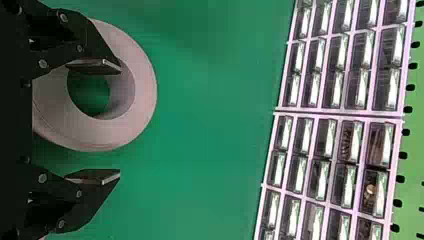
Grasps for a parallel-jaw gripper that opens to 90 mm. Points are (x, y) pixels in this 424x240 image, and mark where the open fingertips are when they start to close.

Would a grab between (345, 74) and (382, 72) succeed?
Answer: Yes

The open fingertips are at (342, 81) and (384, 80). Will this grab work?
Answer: Yes

